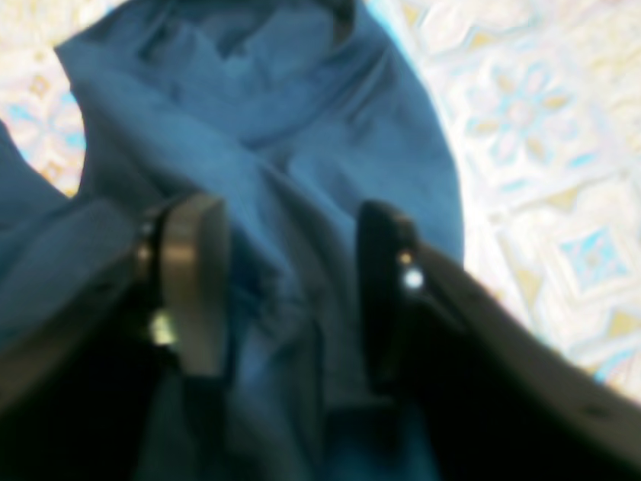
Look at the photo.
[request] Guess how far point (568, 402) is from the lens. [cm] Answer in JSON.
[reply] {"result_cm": 5.7}
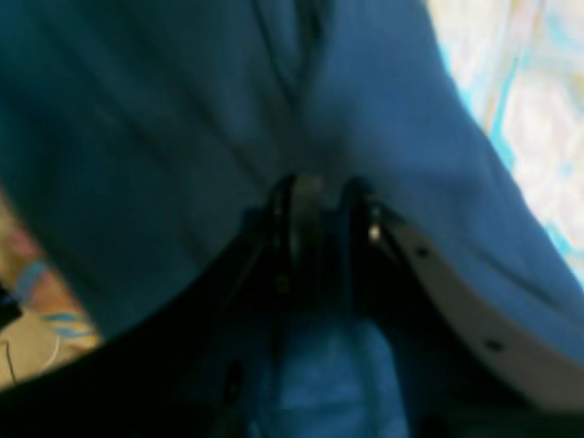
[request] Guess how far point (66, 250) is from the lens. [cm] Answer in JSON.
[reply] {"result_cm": 12.7}
